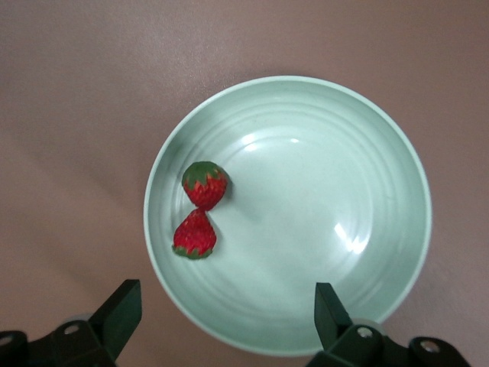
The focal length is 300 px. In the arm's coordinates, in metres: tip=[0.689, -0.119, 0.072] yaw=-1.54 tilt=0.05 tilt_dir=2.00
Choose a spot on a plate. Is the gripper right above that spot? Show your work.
Plate: at (326, 202)
Spot straight below the gripper: (237, 256)
Gap right in the image ≈ 0.069 m
Gap up in the image ≈ 0.042 m
Image right, in the arm's axes = (cos(yaw), sin(yaw)) = (cos(-1.54), sin(-1.54)) = (0.031, -1.000)
Image up, in the arm's axes = (-sin(yaw), cos(yaw)) = (1.000, 0.031)
Move = gap right × image right + gap up × image up = 0.069 × (0.031, -1.000) + 0.042 × (1.000, 0.031) = (0.044, -0.068) m
New position = tip + move = (0.689, -0.119) + (0.044, -0.068) = (0.733, -0.187) m
Length of the move = √(0.044² + (-0.068)²) = 0.081 m
Lined up (within 0.02 m)? 0.081 ≥ 0.02, so no
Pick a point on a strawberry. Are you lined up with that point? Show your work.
Strawberry: at (194, 237)
Spot straight below the gripper: (237, 256)
Gap right in the image ≈ -0.028 m
Gap up in the image ≈ 0.022 m
Image right, in the arm's axes = (cos(yaw), sin(yaw)) = (cos(-1.54), sin(-1.54)) = (0.031, -1.000)
Image up, in the arm's axes = (-sin(yaw), cos(yaw)) = (1.000, 0.031)
Move = gap right × image right + gap up × image up = -0.028 × (0.031, -1.000) + 0.022 × (1.000, 0.031) = (0.021, 0.029) m
New position = tip + move = (0.689, -0.119) + (0.021, 0.029) = (0.710, -0.090) m
Length of the move = √(0.021² + 0.029²) = 0.036 m
Lined up (within 0.02 m)? 0.036 ≥ 0.02, so no
